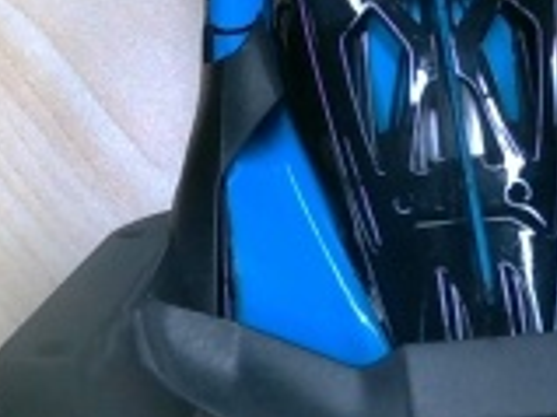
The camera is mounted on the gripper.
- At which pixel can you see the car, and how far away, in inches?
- 439,92, 3.5 inches
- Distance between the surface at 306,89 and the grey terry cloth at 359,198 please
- No grey terry cloth visible.
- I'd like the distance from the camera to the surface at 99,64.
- 5.5 inches.
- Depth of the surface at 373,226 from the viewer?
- 3.3 inches.
